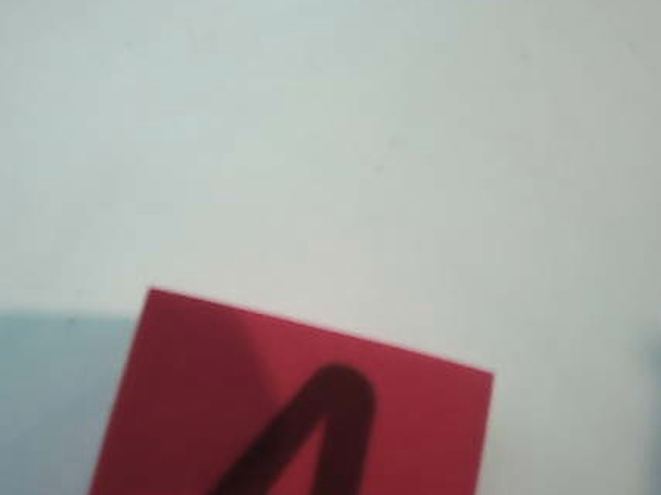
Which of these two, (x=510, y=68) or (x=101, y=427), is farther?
(x=510, y=68)

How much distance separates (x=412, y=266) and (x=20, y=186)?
0.270 ft

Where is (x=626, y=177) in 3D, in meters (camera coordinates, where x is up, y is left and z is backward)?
(0.017, -0.071, -0.171)

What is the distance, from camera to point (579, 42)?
17.8cm

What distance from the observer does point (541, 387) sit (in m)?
0.152

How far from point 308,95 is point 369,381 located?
8.4 cm

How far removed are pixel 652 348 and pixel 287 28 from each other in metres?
0.110

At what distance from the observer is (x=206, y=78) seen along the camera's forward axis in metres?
0.155

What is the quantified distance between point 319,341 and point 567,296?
0.085 m

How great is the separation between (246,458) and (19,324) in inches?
2.66

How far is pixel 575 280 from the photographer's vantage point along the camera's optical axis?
0.160 meters

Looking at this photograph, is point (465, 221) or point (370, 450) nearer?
point (370, 450)

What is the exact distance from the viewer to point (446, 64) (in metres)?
0.169

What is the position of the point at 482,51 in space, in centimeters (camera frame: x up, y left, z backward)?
(4.7, -3.7, -17.2)

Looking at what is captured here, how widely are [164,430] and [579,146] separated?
0.409 ft

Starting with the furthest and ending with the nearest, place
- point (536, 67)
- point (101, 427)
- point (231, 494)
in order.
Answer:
1. point (536, 67)
2. point (101, 427)
3. point (231, 494)

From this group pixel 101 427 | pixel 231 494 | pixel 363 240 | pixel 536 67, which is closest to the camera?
pixel 231 494

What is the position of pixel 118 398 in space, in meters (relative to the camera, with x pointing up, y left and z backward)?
(-0.019, 0.027, -0.087)

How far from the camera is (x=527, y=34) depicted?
0.176 metres

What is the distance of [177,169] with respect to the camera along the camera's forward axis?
0.148 m

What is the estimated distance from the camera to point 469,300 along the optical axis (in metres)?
0.154

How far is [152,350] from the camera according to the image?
3.53 inches

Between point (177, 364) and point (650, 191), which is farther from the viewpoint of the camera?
point (650, 191)
